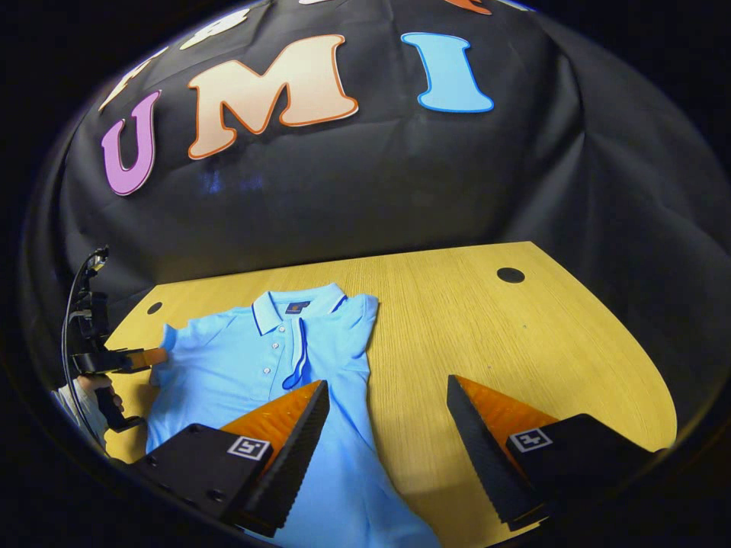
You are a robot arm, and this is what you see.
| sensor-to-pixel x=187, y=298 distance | 464 mm |
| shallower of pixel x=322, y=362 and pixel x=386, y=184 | pixel x=322, y=362 |
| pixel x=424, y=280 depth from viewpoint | 423 mm |
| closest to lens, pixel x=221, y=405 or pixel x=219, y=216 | pixel x=221, y=405 |
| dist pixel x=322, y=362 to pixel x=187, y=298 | 415 mm |
